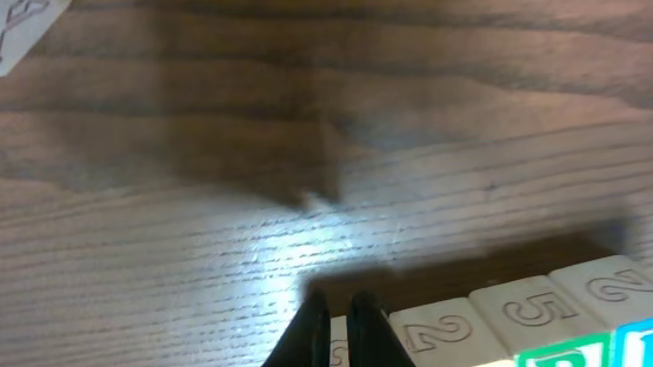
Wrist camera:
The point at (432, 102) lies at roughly 11 cm from the camera.
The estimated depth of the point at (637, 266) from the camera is 13 cm.
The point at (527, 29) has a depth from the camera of 11 cm.
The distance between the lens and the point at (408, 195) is 12 cm.
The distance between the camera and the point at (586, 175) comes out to 12 cm.
